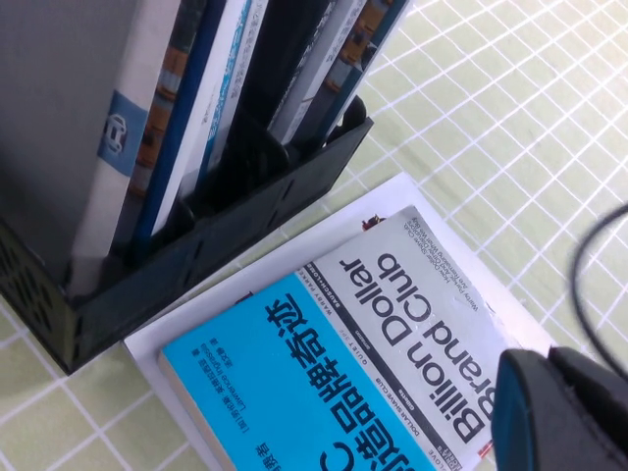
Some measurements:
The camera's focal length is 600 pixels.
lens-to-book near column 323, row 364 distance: 0.415 m.
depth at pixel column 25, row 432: 0.363 m.
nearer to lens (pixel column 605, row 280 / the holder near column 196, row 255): The holder near column 196, row 255.
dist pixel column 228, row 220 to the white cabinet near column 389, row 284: No white cabinet in view.
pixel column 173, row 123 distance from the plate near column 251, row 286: No plate in view.
